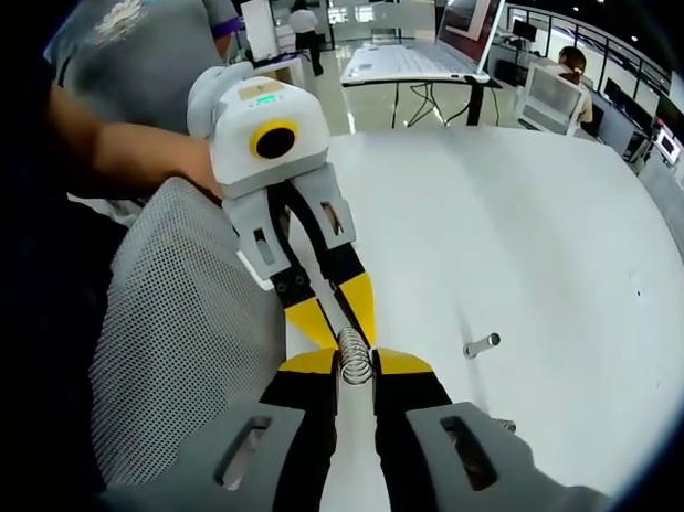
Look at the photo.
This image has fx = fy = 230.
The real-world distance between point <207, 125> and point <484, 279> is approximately 30cm.
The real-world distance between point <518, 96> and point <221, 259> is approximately 214cm.
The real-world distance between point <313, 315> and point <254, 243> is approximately 6cm.
